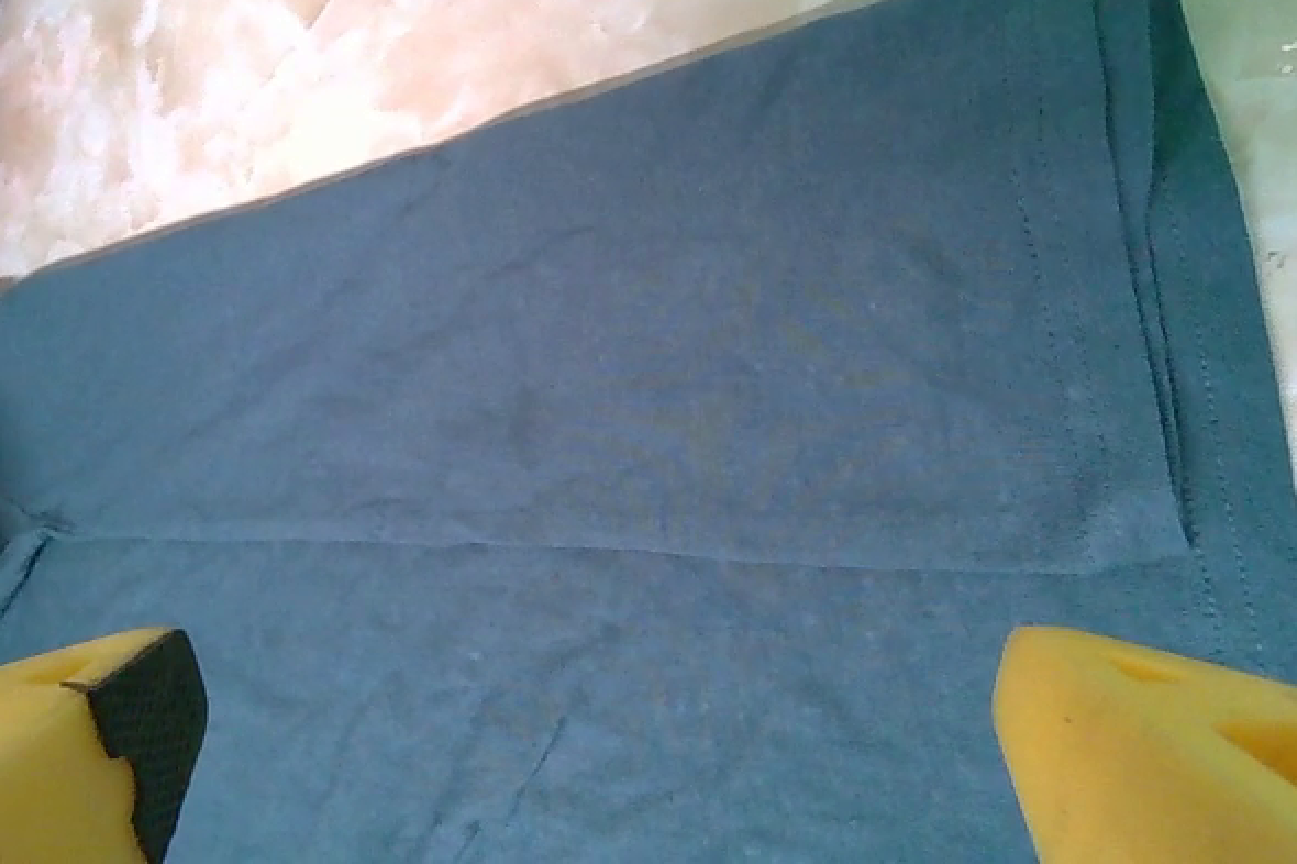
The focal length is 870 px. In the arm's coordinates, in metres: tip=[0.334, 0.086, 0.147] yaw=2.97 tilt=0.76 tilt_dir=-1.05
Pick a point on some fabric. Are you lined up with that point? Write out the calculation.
Fabric: at (601, 473)
Spot straight below the gripper: (883, 542)
Gap right in the image ≈ -0.078 m
Gap up in the image ≈ 0.016 m
Image right, in the arm's axes = (cos(yaw), sin(yaw)) = (cos(2.97), sin(2.97)) = (-0.985, 0.171)
Image up, in the arm's axes = (-sin(yaw), cos(yaw)) = (-0.171, -0.985)
Move = gap right × image right + gap up × image up = -0.078 × (-0.985, 0.171) + 0.016 × (-0.171, -0.985) = (0.074, -0.029) m
Goal = tip + move = (0.334, 0.086) + (0.074, -0.029) = (0.408, 0.057) m
Distance to move = √(0.074² + (-0.029)²) = 0.079 m
Lined up (within 0.02 m)? 0.079 ≥ 0.02, so no
